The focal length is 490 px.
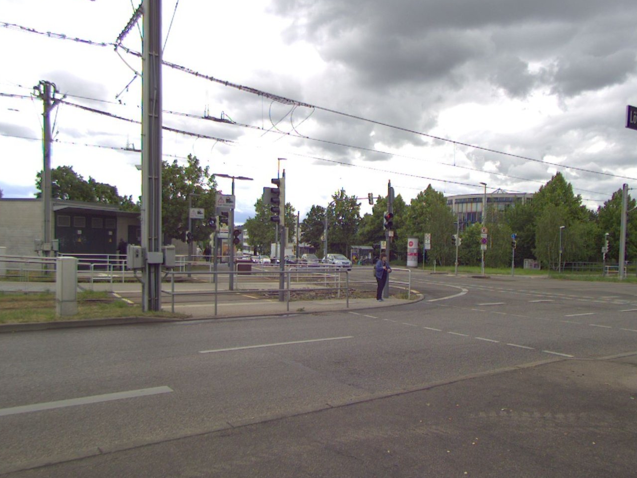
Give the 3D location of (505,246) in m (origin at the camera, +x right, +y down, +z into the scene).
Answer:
(21.16, 0.91, 56.00)

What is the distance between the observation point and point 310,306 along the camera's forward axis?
1267 centimetres

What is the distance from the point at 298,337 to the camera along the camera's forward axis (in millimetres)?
8390

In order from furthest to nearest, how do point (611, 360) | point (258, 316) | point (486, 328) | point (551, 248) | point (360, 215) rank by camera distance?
point (360, 215) > point (551, 248) > point (258, 316) > point (486, 328) > point (611, 360)

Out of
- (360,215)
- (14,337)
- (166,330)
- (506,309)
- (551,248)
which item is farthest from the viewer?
(360,215)

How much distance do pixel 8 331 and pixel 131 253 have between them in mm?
3008

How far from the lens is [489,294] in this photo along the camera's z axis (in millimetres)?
18542

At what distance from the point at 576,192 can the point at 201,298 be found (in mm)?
65196

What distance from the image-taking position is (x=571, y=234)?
55141 mm

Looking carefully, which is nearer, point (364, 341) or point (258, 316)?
point (364, 341)

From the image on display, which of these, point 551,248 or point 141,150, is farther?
point 551,248

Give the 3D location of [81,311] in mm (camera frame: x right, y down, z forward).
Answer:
(-4816, 1425, 9730)

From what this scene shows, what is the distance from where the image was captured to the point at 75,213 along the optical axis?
28.3 m

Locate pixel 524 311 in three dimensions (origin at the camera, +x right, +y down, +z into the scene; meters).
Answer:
(5.45, 1.86, 13.02)

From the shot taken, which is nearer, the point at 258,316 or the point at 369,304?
the point at 258,316

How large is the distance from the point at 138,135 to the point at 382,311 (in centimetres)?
708

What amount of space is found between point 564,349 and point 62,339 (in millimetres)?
8108

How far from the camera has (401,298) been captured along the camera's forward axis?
15.7 metres

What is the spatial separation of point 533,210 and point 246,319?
63.8 m

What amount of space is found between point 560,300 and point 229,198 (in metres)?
12.2

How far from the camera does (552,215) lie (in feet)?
184

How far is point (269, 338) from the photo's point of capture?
8281mm

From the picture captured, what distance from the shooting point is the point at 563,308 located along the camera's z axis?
13.9 metres
